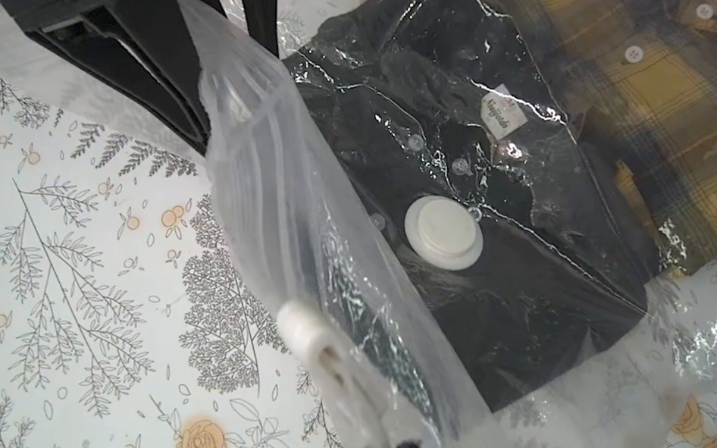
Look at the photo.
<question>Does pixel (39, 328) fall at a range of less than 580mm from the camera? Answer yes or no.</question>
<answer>Yes.</answer>
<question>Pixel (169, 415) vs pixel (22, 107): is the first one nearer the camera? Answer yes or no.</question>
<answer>Yes.</answer>
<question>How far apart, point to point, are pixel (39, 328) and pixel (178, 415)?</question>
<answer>Around 107mm.</answer>
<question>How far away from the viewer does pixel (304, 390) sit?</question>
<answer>Around 341mm.</answer>
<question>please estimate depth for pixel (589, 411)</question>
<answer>Around 339mm.</answer>
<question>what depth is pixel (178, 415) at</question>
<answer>Around 336mm.</answer>
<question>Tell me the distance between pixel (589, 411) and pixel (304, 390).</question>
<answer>Around 187mm.</answer>
